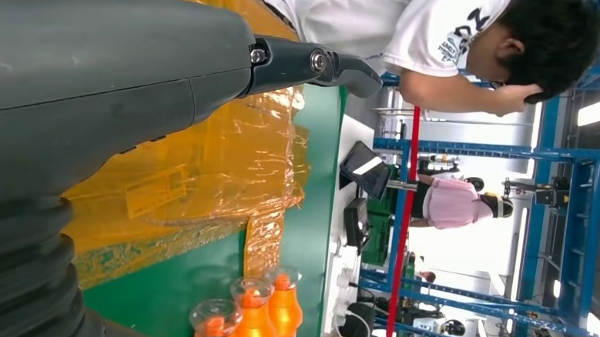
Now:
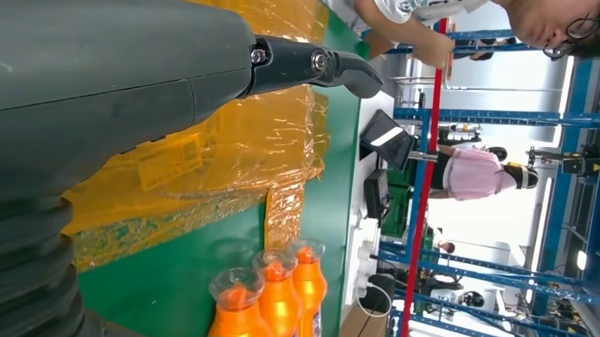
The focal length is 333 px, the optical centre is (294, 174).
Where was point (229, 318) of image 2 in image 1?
out of view
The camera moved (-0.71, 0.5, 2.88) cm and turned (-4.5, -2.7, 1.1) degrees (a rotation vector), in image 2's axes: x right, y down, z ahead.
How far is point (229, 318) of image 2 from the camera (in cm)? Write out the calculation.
In image 1: out of view, so can't triangulate
Depth by eye ≈ 37.4 cm
